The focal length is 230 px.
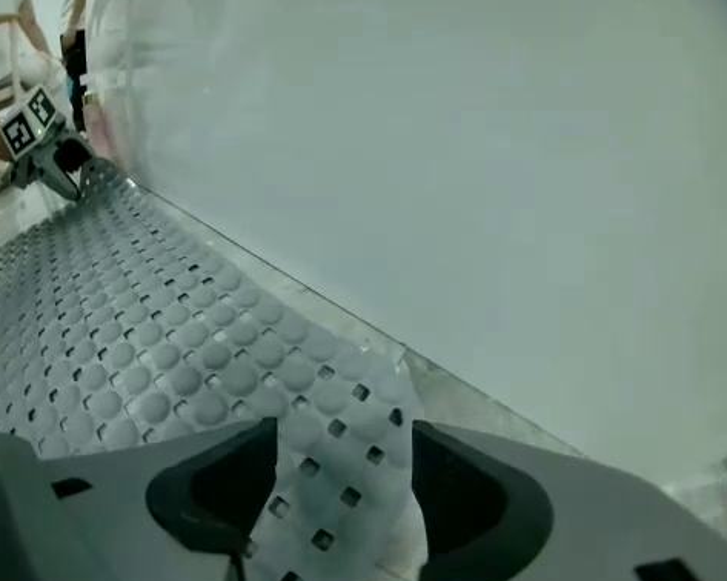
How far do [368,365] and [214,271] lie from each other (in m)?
0.172

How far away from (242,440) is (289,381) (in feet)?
0.270

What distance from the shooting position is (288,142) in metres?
0.144

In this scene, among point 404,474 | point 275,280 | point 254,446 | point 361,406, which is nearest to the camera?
point 254,446

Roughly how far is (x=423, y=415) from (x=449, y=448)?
86mm

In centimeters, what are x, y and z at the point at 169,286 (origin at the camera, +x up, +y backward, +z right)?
(0.6, -17.7, -18.1)

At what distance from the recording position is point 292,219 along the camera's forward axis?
7.09 inches

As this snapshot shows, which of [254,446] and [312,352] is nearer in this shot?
[254,446]

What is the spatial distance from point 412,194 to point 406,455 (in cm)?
15.5

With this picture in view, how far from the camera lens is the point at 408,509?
100 millimetres

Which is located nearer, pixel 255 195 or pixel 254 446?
pixel 254 446

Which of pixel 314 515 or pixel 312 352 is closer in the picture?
pixel 314 515

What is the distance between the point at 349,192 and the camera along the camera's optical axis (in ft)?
0.475

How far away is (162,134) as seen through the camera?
0.213m

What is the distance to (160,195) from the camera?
29.8 cm

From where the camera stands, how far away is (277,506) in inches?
3.51

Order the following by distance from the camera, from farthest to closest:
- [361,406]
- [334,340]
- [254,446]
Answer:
[334,340]
[361,406]
[254,446]

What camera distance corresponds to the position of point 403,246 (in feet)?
0.477

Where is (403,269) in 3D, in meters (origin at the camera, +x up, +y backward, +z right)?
(0.014, -0.155, 0.027)

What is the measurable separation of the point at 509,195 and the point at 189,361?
21.9 centimetres

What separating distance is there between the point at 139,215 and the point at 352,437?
408 mm

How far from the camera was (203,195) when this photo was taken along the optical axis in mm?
232

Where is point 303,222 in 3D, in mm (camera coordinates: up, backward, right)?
(54, -176, -46)
